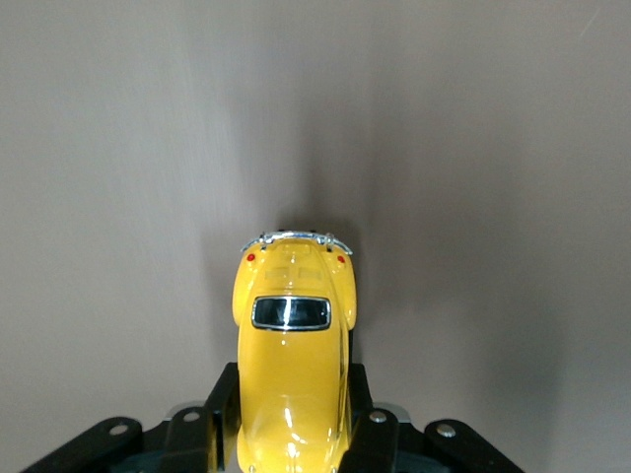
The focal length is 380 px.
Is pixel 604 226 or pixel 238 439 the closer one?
pixel 238 439

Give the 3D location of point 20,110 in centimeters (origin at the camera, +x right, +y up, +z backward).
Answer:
(-12.9, 5.6, -16.4)

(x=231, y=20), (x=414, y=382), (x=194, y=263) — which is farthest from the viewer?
(x=414, y=382)

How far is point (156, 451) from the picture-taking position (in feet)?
0.350

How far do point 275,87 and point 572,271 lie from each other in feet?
0.578

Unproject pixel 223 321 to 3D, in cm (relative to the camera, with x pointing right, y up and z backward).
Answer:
(-4.8, -4.1, -19.1)

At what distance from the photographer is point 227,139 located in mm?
173

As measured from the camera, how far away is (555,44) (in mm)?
173

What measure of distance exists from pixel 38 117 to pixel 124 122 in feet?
0.119

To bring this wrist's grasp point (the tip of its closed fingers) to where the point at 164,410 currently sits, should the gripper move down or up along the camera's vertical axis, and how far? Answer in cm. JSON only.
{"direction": "down", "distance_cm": 2.7}

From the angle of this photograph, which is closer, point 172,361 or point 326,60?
point 326,60

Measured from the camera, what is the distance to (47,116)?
0.166m

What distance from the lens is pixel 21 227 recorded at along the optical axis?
17.5cm

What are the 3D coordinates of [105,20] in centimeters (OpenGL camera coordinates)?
(-9.0, 9.3, -15.9)

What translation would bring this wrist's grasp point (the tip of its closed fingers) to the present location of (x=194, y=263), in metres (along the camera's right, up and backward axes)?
(-0.049, 0.051, -0.020)

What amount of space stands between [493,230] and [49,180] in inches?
8.31

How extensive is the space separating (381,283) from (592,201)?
0.374ft

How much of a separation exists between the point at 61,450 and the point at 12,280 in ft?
0.386

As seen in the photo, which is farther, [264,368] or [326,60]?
[326,60]

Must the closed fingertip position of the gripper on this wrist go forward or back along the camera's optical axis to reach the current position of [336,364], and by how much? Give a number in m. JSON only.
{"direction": "back", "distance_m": 0.029}

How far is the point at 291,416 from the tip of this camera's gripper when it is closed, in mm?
31

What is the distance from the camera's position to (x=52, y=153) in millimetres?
169

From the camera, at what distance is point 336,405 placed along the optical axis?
0.447 feet

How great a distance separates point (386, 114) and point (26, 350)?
209mm

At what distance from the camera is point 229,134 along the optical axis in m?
0.172

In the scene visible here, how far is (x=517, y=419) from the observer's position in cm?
21.6

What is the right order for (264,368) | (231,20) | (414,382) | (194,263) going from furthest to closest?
(414,382) > (194,263) > (231,20) > (264,368)
